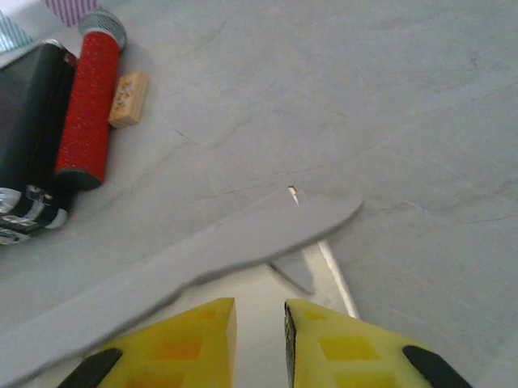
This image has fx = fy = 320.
(1) Drag the red cylinder at (83, 149) horizontally toward the nearest side edge of the frame. Which of its sides is at the front, left or right?
Solution: Left
(2) To get rid of the part of the dark case at (36, 81) with a single half-width crop, which side should I cut away, right or left?
Solution: Left
(3) Starting a slow downward pan at the top of the picture, which would a viewer see before the other: the red cylinder at (83, 149) or the small tan block at (132, 86)?
Solution: The small tan block
(4) Reading the image from its top edge downward, does the red cylinder at (83, 149) come before the small tan block at (132, 86)?
Solution: No
